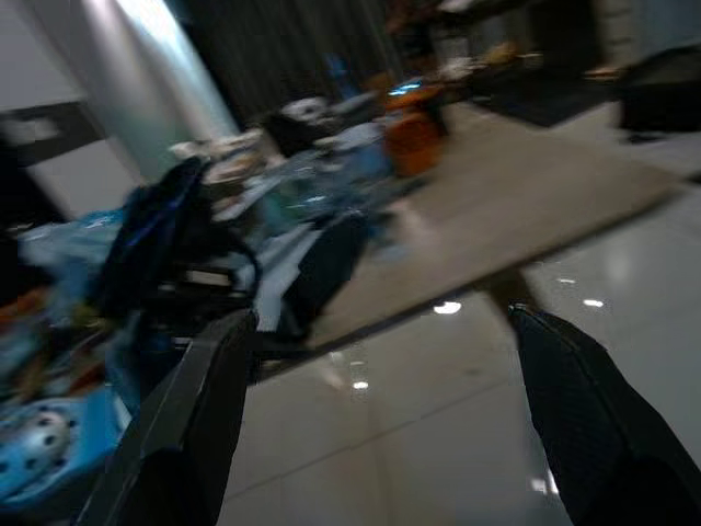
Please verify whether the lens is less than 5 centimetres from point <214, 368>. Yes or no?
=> no
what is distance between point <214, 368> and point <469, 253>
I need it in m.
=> roughly 0.368 metres
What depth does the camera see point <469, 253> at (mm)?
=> It's 422 millimetres away.
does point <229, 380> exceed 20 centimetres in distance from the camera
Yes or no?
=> no
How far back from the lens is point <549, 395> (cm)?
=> Maybe 9.1 centimetres.
